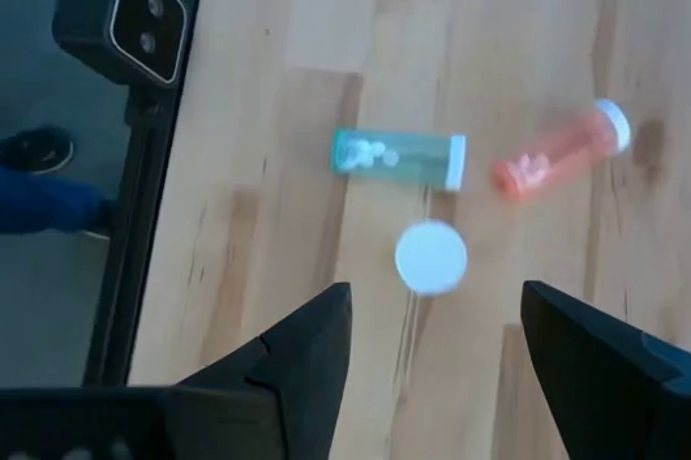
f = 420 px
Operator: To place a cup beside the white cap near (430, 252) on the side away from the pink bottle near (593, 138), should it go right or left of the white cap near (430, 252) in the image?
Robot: Left.
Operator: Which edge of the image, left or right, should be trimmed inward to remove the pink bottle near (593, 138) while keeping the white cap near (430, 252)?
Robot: Right.
